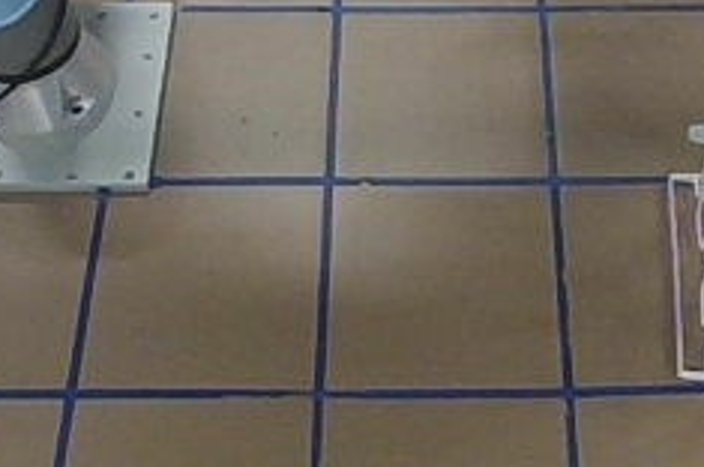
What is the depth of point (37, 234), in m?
1.150
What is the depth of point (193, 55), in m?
1.265
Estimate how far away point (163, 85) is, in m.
1.236
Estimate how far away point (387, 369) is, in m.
1.074
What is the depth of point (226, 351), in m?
1.084
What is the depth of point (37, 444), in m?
1.038
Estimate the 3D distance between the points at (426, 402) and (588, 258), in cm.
22.8
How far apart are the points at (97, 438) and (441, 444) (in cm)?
32.5
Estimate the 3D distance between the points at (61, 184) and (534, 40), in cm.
54.9
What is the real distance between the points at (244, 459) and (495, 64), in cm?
52.4
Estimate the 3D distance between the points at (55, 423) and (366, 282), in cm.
32.7
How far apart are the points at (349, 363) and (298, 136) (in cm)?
27.6
